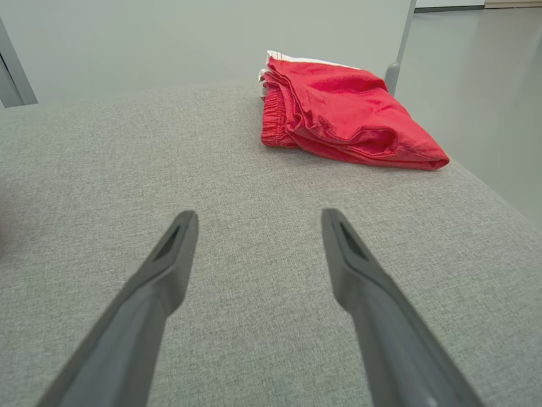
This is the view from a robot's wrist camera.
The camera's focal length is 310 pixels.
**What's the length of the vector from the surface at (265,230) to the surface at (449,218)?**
Looks like 0.142m.

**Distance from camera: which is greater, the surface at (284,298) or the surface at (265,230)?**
Looks like the surface at (265,230).

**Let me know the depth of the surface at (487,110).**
Roughly 1.556m.

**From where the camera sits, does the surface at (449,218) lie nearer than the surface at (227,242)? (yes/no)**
No.

